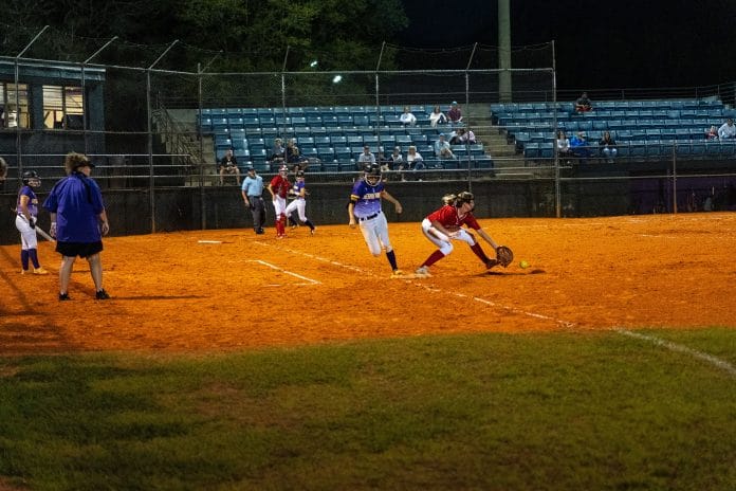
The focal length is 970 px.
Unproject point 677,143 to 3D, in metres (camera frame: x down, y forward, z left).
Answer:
(-3.66, 34.69, -11.10)

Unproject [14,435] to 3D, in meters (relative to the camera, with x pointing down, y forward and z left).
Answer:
(1.23, 6.25, 2.28)

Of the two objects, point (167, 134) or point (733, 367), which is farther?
point (167, 134)

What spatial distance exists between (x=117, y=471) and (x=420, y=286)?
360 inches

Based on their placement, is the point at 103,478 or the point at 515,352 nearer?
the point at 103,478

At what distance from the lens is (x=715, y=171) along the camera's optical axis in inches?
1328

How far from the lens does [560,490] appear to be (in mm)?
4965

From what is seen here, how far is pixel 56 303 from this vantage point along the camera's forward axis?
1326cm

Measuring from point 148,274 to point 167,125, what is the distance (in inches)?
629

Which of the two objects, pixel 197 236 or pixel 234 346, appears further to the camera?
pixel 197 236

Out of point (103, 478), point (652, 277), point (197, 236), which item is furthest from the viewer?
point (197, 236)

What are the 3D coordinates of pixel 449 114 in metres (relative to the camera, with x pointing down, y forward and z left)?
(-4.54, 33.62, -2.85)

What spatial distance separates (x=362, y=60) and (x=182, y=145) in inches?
640

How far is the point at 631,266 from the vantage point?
16.2 m

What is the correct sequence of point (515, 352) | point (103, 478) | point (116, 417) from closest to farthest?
point (103, 478)
point (116, 417)
point (515, 352)

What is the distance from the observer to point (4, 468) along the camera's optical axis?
18.4 feet

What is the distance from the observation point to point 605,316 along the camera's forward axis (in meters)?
10.8

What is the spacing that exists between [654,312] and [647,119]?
2872 centimetres

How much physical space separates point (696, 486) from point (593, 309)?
6.52 m

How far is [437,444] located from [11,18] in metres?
38.3

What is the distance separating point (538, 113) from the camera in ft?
120

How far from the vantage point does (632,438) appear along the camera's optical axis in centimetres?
577

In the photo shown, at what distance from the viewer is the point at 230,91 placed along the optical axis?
1267 inches
